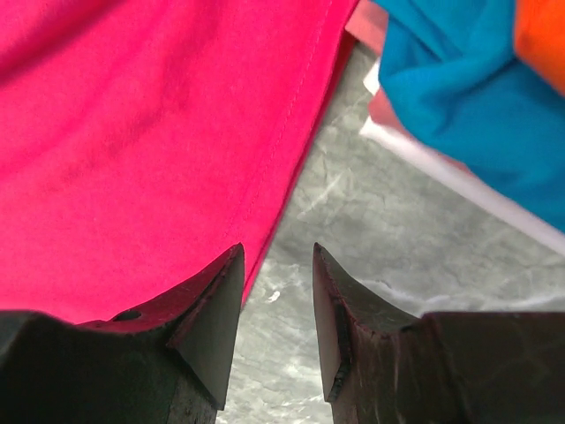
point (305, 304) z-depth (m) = 0.184
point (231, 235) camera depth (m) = 0.169
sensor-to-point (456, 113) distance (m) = 0.081
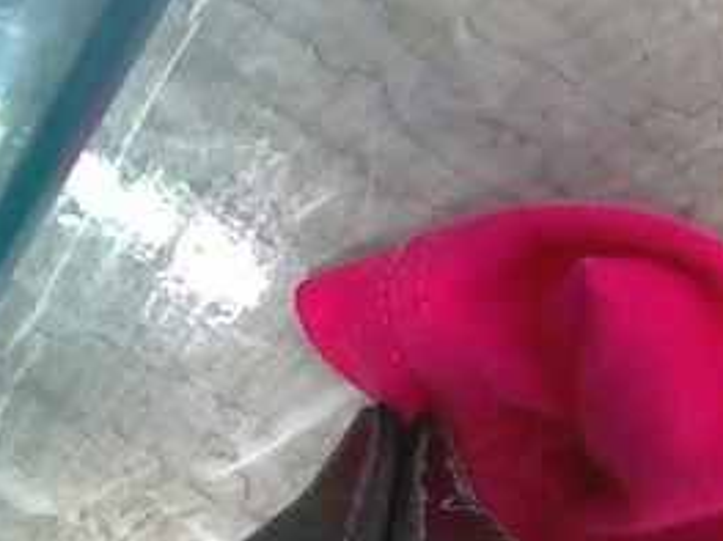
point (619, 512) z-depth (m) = 0.144
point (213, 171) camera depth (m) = 0.147
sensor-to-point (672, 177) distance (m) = 0.143
